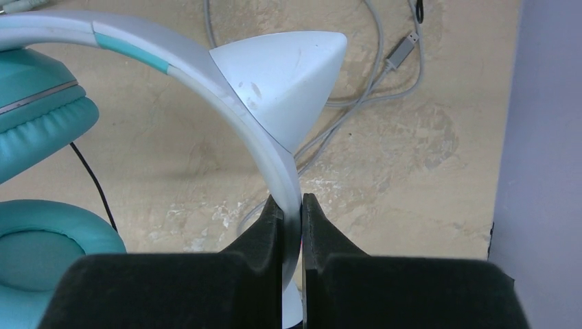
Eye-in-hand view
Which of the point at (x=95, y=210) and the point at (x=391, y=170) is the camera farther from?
The point at (x=391, y=170) is farther.
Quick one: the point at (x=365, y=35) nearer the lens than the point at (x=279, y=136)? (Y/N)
N
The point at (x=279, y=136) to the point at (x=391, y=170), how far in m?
roughly 0.288 metres
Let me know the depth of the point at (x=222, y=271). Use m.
0.033 metres or so.
